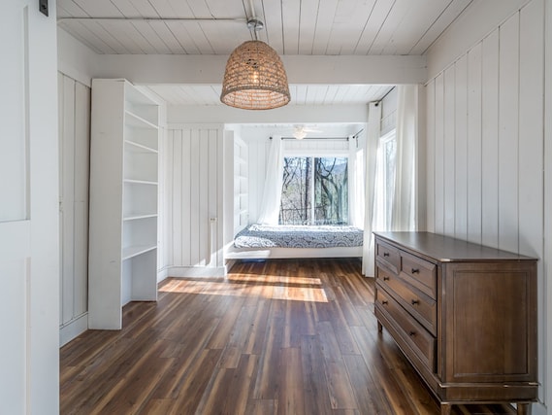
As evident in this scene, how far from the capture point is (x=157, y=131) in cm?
338

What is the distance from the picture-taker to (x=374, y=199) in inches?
163

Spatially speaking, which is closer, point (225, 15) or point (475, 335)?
point (475, 335)

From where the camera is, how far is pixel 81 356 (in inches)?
89.9

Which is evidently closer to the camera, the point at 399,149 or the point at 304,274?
the point at 399,149

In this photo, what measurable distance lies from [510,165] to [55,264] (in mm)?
2262

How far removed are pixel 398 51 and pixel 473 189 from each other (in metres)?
1.47

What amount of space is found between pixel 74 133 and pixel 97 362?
1806 mm

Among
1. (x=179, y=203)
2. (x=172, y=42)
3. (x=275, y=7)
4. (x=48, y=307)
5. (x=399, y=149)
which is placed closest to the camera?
(x=48, y=307)

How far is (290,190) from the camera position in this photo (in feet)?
21.0

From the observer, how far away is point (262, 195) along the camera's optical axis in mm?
6255

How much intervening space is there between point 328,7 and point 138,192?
8.49 ft

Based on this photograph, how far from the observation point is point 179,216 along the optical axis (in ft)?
14.5

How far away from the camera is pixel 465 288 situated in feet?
4.74

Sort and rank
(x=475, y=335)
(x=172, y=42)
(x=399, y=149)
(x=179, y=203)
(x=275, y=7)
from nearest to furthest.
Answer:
(x=475, y=335) → (x=275, y=7) → (x=172, y=42) → (x=399, y=149) → (x=179, y=203)

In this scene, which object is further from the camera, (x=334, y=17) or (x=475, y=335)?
(x=334, y=17)

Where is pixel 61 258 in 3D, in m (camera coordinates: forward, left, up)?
(2.45, 1.69, -0.40)

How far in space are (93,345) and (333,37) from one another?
10.3 ft

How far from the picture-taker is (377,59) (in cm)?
276

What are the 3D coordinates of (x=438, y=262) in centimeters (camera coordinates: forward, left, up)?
(150, -82, -28)

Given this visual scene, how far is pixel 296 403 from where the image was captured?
1.67 metres

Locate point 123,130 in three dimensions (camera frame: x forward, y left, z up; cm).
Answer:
(274, 135, 68)

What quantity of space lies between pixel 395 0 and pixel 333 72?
2.82 ft
